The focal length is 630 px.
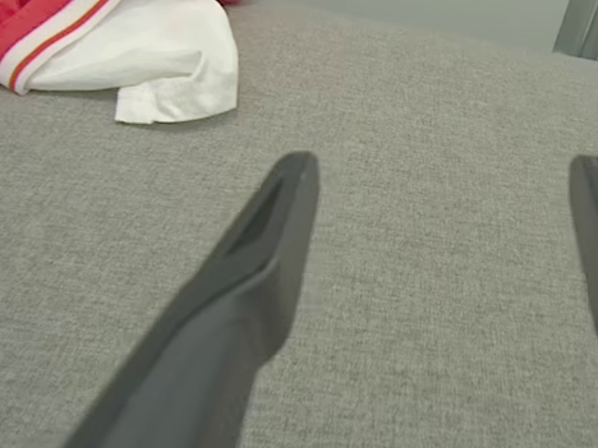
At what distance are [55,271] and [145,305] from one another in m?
0.04

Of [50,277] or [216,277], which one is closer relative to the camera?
[216,277]

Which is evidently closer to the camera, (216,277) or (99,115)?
(216,277)

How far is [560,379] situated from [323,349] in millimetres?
83

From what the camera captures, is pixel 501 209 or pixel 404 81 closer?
pixel 501 209

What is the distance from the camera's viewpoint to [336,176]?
0.28 meters

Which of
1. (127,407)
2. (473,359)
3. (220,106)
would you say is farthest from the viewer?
(220,106)

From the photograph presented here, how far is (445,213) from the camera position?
27.0 cm

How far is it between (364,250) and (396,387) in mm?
60

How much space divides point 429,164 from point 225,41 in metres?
0.12

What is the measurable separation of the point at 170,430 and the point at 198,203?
20.4 centimetres

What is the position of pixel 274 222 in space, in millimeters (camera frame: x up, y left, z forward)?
(0, 3, 91)

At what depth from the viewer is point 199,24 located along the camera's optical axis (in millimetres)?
325

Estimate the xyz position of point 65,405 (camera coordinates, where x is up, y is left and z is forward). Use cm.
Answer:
(-5.3, 6.7, 20.8)

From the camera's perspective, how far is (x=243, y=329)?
3.20 inches

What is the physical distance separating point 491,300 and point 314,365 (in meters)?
0.07

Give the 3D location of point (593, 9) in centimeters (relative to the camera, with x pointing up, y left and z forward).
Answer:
(25.2, -34.5, 67.0)

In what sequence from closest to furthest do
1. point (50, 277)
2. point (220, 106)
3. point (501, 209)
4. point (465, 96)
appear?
point (50, 277), point (501, 209), point (220, 106), point (465, 96)

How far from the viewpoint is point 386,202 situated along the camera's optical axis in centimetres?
27.3

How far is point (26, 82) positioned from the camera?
317 mm

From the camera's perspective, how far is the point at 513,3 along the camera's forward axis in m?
0.69

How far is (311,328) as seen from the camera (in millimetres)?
227

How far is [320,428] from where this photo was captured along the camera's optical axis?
0.667ft
